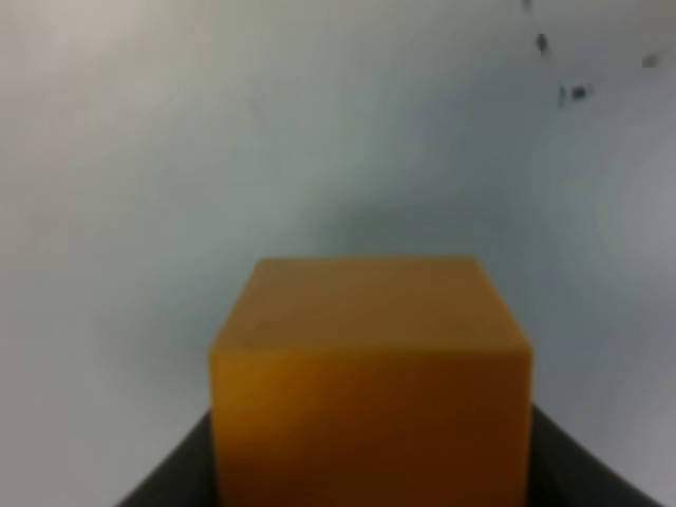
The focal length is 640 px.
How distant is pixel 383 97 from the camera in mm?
169

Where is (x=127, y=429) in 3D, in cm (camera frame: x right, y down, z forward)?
(-3.3, 2.7, 10.0)

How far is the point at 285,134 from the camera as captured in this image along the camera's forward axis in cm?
16.8

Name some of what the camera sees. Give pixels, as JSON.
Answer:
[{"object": "block", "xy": [371, 369]}]

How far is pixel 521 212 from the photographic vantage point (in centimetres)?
18.4

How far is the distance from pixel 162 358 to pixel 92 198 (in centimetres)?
4.9

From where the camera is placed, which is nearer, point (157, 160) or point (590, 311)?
point (157, 160)

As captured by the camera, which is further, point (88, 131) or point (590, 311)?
point (590, 311)

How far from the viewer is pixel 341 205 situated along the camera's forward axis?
176 millimetres

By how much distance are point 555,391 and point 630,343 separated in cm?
2.8

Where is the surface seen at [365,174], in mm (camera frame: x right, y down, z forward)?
(7, -22, 174)

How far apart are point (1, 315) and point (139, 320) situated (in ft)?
0.115

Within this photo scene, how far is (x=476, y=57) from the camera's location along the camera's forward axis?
169mm

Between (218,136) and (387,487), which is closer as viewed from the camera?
(387,487)

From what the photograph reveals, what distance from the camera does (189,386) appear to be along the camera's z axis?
7.38 inches

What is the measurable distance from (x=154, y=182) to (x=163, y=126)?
0.048 ft

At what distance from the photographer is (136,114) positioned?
161mm

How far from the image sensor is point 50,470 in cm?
19.0
